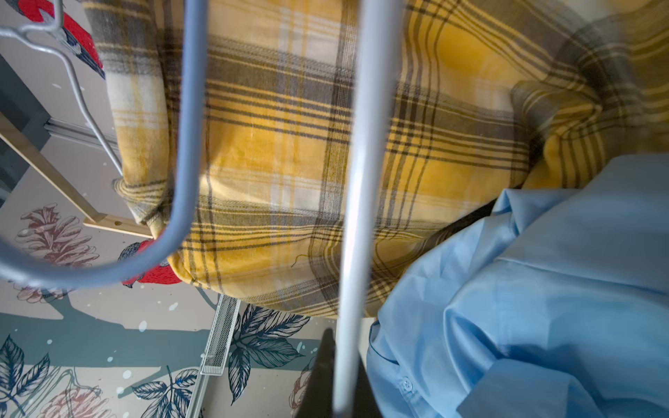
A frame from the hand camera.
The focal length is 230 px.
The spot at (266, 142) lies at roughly 20 cm from the camera.
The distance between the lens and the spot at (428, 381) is 22 cm.
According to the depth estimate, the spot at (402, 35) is 20 cm from the camera.
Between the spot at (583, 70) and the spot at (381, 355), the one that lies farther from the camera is the spot at (381, 355).
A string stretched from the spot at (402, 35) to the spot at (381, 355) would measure 31 cm.
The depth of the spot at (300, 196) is 22 cm.
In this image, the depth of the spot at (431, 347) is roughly 22 cm.
